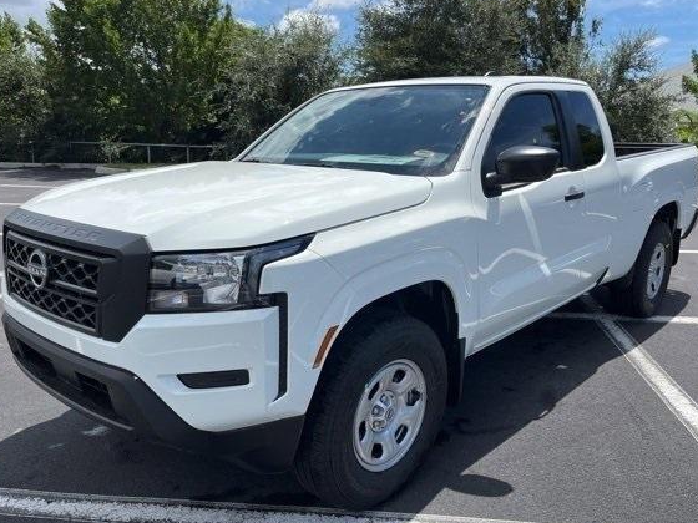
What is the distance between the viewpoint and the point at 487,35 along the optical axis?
853 inches

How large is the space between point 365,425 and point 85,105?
23.4 meters

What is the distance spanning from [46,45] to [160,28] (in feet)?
13.3

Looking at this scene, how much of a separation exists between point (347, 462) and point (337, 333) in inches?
24.2

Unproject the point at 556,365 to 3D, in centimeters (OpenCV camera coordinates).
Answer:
(150, 75, 487)

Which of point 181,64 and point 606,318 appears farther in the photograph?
point 181,64

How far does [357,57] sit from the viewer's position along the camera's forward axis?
72.1 feet

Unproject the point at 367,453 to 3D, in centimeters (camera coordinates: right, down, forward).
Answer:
(8, 86, 303)

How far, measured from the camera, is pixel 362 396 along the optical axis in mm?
2844

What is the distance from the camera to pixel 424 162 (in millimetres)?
3470

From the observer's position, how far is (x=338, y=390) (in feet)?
8.91

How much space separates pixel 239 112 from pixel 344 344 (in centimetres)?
1943

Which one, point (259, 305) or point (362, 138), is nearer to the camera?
point (259, 305)

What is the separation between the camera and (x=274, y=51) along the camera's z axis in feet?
68.9

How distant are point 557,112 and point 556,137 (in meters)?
0.19

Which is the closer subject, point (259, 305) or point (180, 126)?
point (259, 305)

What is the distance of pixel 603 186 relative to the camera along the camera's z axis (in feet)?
15.4

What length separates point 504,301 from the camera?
3.70m

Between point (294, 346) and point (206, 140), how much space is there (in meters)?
23.8

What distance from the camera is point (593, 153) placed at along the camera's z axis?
15.6 feet

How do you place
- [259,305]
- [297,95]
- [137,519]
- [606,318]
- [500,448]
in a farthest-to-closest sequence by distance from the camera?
[297,95], [606,318], [500,448], [137,519], [259,305]

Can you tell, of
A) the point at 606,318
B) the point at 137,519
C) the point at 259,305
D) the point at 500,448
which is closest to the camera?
the point at 259,305

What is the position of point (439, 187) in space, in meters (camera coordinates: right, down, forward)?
(0.43, -0.35, 3.23)
